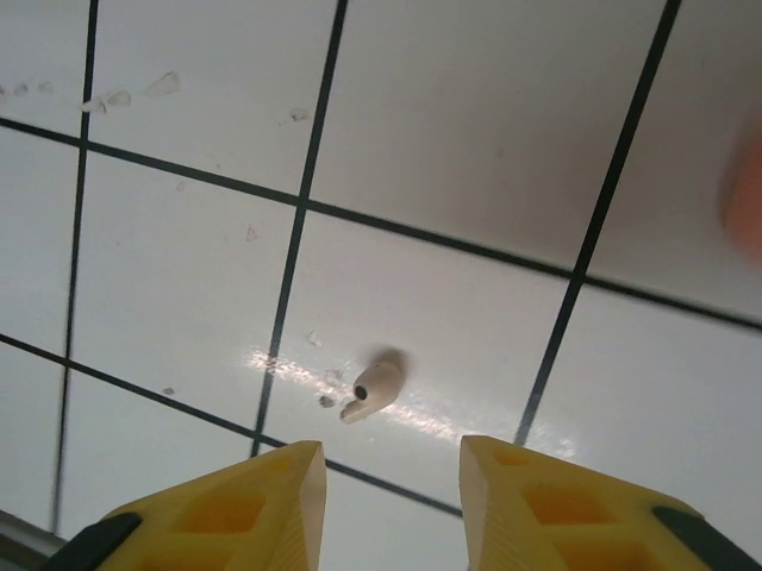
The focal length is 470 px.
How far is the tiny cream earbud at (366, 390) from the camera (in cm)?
17.6
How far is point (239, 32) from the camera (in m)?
0.167
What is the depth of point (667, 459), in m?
0.159
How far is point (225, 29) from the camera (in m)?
0.168
